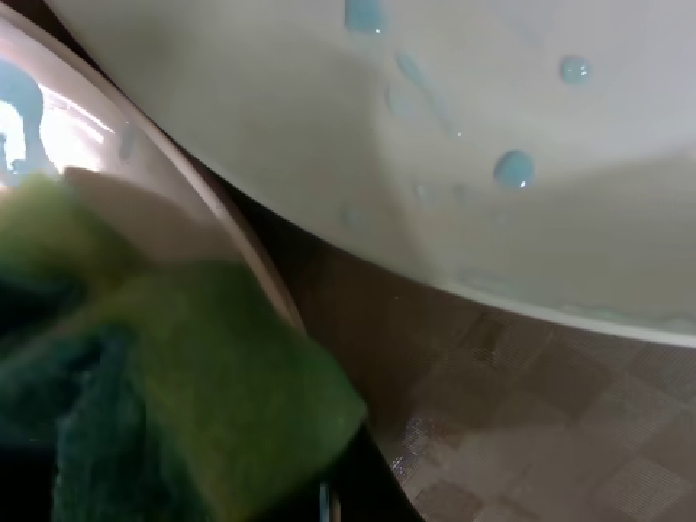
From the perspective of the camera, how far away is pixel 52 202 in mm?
86

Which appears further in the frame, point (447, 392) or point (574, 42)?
point (447, 392)

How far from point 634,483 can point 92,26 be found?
127 millimetres

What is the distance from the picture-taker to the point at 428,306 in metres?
0.087

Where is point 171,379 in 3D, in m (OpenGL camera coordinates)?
(-0.022, -0.015, -0.058)

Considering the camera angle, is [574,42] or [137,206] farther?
[137,206]

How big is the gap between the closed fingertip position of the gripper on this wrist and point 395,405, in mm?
15

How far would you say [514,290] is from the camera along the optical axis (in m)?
0.080

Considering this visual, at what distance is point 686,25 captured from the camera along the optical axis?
64 mm

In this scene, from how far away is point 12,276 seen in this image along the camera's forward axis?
0.236 feet

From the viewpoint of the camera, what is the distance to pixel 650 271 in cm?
7.6

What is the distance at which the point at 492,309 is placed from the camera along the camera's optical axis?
0.084 meters

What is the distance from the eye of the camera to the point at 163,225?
0.087 meters

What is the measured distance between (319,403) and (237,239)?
1.34 inches

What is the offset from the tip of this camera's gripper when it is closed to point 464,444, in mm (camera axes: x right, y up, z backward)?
(28, -2, 0)

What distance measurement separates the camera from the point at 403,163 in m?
0.077

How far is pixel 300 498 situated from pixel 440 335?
3.9 cm

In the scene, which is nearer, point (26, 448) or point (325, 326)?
point (26, 448)

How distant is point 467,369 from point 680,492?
0.147 feet

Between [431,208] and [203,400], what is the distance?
46 millimetres

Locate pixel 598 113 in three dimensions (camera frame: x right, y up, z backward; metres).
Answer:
(0.037, 0.022, -0.071)

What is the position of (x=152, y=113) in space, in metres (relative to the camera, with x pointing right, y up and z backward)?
(-0.034, 0.026, -0.081)

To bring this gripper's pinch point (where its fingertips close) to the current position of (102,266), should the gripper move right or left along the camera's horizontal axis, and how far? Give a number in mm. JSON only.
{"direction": "left", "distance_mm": 38}
